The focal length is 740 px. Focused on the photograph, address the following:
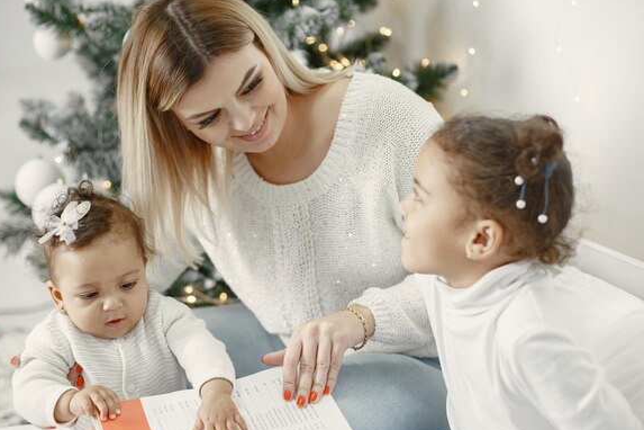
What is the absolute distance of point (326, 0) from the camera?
1.89 m

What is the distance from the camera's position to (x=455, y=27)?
2.06 meters

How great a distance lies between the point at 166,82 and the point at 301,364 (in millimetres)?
549

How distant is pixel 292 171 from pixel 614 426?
839 mm

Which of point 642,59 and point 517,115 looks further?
point 642,59

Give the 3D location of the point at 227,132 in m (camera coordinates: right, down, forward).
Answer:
(-0.17, -0.15, 1.36)

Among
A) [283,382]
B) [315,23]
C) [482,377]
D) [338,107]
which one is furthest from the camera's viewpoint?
[315,23]

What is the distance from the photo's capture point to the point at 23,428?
1492mm

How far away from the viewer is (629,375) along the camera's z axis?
1.03 m

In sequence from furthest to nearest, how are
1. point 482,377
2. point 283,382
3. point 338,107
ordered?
point 338,107, point 283,382, point 482,377

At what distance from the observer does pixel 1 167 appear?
3.07 m

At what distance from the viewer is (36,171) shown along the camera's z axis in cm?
191

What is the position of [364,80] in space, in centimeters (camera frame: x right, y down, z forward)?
(9, -28, 152)

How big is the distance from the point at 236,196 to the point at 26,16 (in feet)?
6.19

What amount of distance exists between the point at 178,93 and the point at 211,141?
123 millimetres

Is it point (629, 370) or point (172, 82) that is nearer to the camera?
point (629, 370)

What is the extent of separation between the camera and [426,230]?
1.03 meters

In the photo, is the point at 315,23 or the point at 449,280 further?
the point at 315,23

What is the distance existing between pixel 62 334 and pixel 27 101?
3.08 feet

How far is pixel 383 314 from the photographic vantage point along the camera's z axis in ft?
4.40

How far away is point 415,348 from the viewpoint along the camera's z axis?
1448 millimetres

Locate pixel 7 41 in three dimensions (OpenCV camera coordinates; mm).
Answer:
(-1283, -708, 3003)

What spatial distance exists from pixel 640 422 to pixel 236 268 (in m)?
0.94
